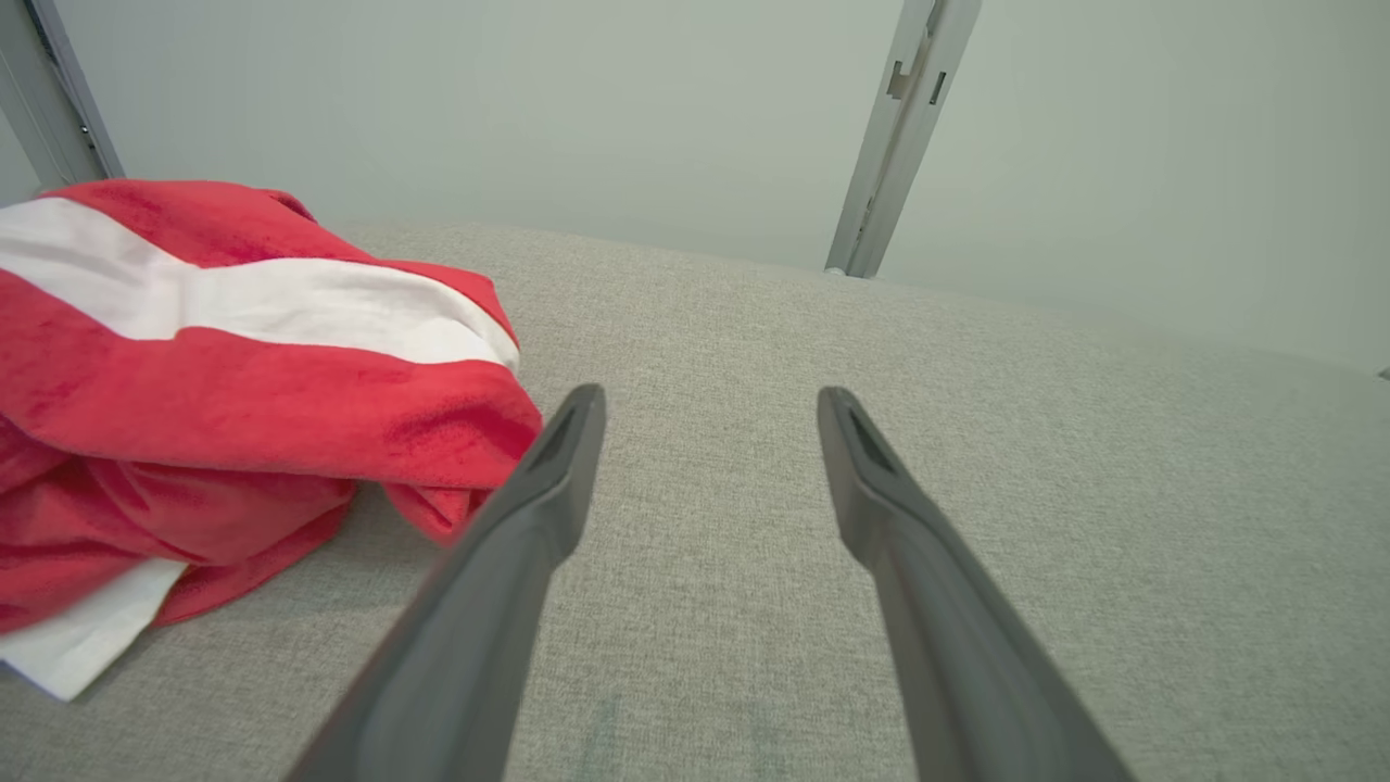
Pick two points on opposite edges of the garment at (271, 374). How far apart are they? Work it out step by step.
Actual span ≈ 13.6 cm
Endpoints: (271, 190), (271, 577)
Apparent span = 577 - 190 = 387 px
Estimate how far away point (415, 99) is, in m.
0.61
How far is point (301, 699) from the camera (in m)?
0.15
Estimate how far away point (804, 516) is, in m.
0.23
